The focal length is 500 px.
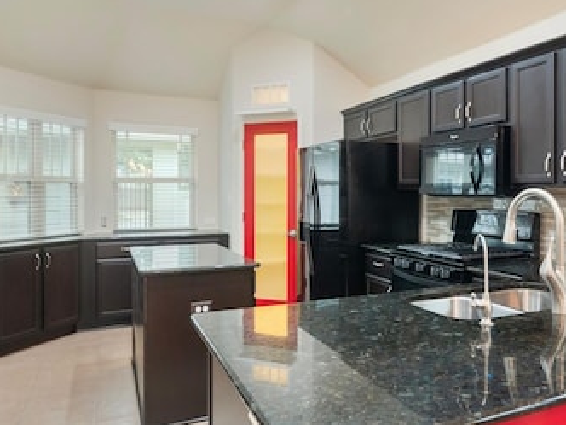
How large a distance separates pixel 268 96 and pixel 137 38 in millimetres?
1455

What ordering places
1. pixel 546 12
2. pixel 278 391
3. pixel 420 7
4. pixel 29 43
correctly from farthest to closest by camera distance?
pixel 29 43, pixel 420 7, pixel 546 12, pixel 278 391

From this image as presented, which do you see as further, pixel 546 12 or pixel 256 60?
pixel 256 60

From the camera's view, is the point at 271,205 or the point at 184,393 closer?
the point at 184,393

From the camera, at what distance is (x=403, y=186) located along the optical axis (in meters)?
4.37

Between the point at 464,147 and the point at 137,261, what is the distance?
238 cm

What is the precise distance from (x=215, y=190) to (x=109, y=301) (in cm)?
187

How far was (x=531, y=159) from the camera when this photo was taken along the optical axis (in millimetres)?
2914

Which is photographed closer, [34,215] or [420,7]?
[420,7]

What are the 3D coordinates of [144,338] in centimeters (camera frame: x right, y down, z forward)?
(-81, 76, 314)

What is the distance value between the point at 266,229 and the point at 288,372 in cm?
458

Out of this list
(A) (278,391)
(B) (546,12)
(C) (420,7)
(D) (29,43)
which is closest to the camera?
(A) (278,391)

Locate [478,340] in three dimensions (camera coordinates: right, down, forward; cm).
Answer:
(59, 39, 143)

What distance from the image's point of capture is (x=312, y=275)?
4599 millimetres

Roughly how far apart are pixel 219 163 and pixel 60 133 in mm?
1776

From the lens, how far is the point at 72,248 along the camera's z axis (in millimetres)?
5614

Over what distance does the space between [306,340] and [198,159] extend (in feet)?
17.5

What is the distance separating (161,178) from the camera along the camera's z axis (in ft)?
21.3

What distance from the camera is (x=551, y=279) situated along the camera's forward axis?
1.63 m

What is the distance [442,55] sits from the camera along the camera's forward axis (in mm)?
4128

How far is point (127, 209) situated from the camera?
6.34 metres

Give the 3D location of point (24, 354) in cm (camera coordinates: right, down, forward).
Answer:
(-232, 130, 492)

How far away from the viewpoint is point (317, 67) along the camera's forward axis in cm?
517
